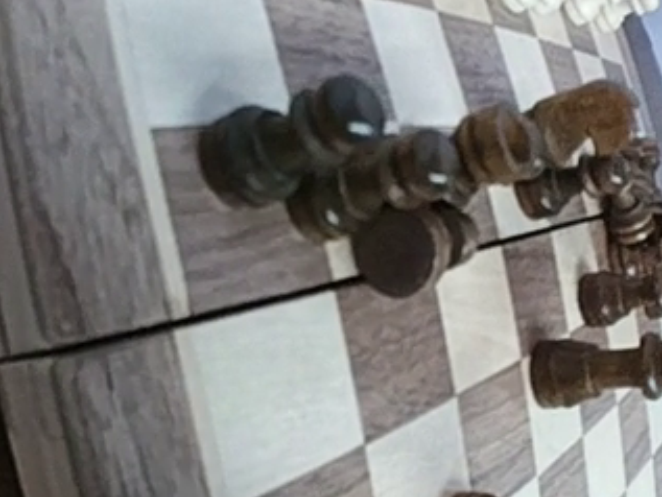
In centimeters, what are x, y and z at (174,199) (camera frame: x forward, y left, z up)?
(9.9, 2.2, 0.7)

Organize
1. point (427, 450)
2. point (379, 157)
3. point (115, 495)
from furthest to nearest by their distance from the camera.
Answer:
point (427, 450) → point (379, 157) → point (115, 495)

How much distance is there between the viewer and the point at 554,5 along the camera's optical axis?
0.217m

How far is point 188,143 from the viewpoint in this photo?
10.3cm

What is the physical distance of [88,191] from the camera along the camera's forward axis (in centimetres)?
8.9

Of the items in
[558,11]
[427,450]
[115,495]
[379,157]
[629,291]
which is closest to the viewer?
[115,495]

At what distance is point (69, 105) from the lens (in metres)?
0.089

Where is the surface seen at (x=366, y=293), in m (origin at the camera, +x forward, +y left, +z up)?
(0.126, -0.006, -0.008)

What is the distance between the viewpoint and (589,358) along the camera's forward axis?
161 mm

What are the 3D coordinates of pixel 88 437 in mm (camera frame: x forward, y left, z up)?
(83, 31, -24)

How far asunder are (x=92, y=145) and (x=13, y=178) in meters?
0.012

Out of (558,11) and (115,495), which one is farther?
(558,11)

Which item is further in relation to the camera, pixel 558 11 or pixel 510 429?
pixel 558 11

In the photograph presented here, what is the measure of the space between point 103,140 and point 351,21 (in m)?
0.068

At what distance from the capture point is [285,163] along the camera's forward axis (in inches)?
3.90

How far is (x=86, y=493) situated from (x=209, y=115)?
59 mm

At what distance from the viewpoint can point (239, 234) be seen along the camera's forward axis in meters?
0.107

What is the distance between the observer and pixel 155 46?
10.2cm

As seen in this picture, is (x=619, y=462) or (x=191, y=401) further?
(x=619, y=462)

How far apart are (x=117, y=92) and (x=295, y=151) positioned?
2.7 centimetres

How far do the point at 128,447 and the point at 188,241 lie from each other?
3.1 cm

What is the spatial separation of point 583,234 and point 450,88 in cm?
7.3

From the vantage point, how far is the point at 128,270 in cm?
9.1
